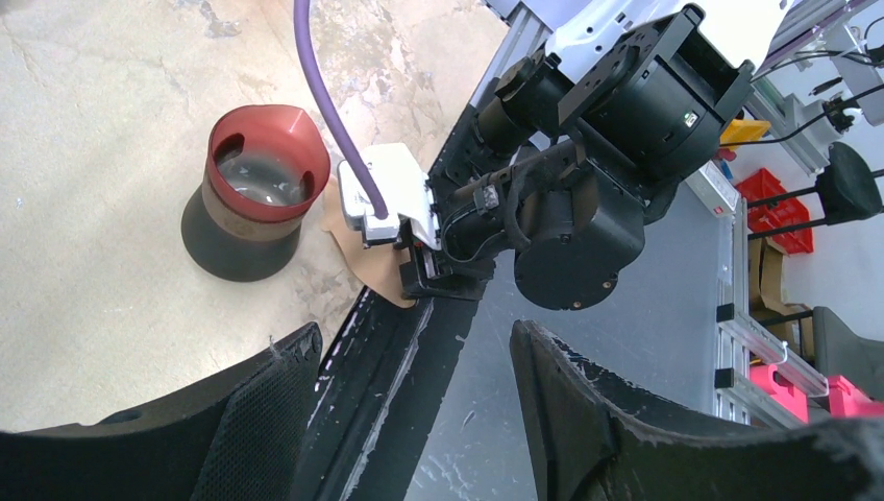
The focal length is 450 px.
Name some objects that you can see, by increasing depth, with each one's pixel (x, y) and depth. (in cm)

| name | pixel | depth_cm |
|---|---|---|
| red and black cup | [266, 166] | 32.5 |
| black chair | [848, 190] | 161.0 |
| black chair | [838, 350] | 181.5 |
| cardboard box | [766, 259] | 240.9 |
| red plastic crate | [761, 185] | 247.6 |

